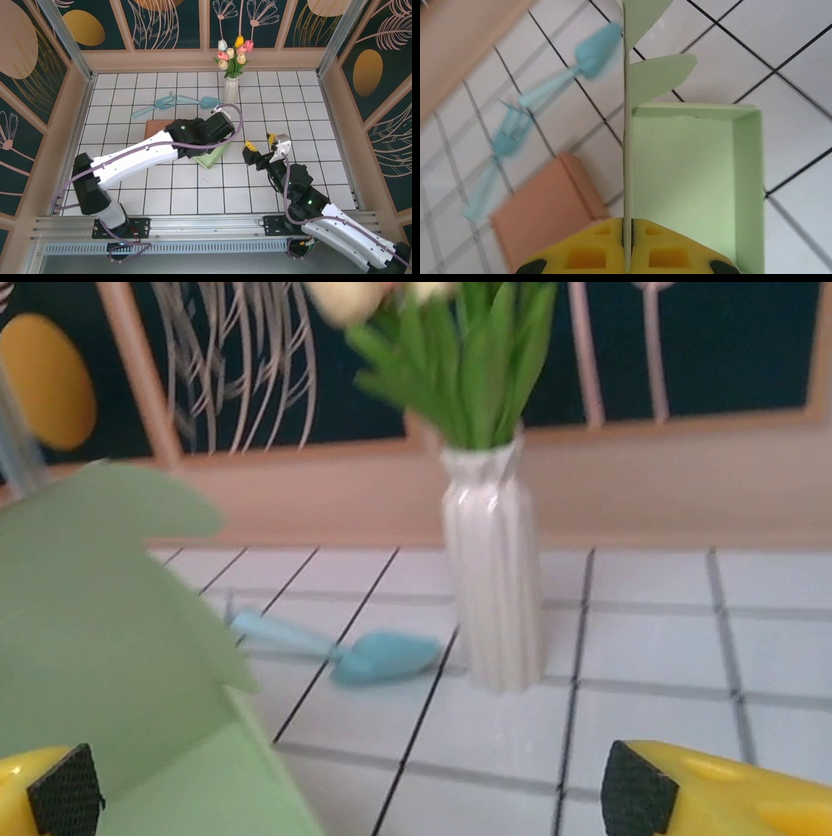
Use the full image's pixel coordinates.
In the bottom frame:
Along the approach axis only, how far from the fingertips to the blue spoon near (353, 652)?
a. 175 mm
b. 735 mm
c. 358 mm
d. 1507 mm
c

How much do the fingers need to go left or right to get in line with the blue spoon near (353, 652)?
Right 12 mm

